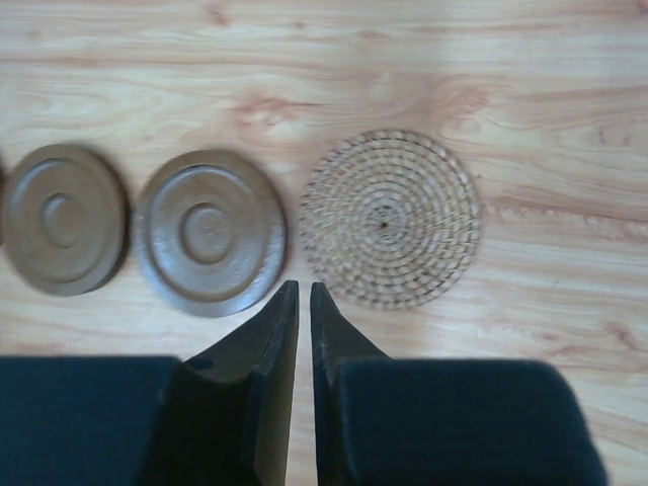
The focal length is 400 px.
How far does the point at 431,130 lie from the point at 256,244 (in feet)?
0.416

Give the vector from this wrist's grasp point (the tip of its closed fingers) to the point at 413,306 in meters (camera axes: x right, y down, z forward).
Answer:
(0.061, 0.020, 0.085)

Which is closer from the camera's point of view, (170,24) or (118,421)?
(118,421)

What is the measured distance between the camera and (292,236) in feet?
0.830

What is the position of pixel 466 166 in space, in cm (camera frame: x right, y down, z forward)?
(8.4, -4.3, 22.7)

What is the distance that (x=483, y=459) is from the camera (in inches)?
1.12

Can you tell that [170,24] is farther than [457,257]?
Yes

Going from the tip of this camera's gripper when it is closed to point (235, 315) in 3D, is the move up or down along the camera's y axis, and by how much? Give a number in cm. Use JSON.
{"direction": "down", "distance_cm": 3.1}

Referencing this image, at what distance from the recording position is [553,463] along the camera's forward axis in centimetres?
2.8

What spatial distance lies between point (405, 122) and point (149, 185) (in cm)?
17.2

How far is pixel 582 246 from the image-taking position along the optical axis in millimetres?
216

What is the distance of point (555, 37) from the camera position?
0.213m

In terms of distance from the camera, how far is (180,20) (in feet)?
0.862

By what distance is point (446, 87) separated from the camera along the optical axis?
228 millimetres

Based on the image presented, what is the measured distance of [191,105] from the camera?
265mm

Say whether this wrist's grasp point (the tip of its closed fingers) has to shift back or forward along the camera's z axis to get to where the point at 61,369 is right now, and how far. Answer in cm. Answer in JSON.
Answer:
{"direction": "back", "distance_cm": 11.6}

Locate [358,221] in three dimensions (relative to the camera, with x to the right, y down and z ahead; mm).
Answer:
(23, -12, 238)

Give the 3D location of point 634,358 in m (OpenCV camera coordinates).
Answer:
(0.172, 0.065, 0.213)

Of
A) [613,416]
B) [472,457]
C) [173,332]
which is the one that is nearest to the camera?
[472,457]

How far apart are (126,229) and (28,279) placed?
0.092 metres

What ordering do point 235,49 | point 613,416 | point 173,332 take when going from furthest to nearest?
point 173,332
point 235,49
point 613,416

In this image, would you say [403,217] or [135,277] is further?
[135,277]

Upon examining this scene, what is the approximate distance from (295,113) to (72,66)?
6.90 inches

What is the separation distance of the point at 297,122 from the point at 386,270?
4.27 inches

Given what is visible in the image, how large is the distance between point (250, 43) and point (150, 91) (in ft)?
0.259

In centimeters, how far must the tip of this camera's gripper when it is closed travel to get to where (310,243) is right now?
9.9

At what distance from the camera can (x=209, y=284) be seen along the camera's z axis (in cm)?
25.9
